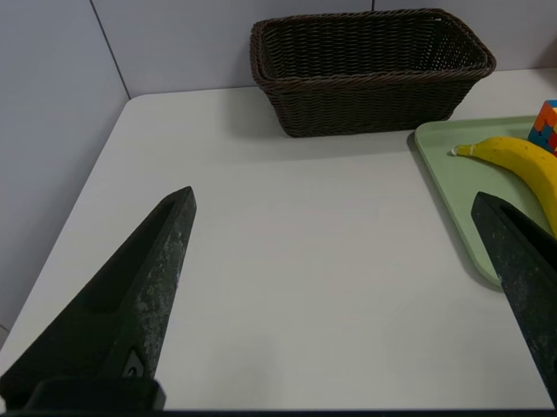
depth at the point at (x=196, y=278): 36.5 cm
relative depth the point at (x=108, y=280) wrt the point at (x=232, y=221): -32.9 cm
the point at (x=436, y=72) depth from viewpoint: 41.7 cm
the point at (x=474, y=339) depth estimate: 29.5 cm
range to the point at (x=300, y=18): 54.6 cm
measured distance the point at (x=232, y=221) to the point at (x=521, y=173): 33.1 cm
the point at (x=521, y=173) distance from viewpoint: 40.6 cm
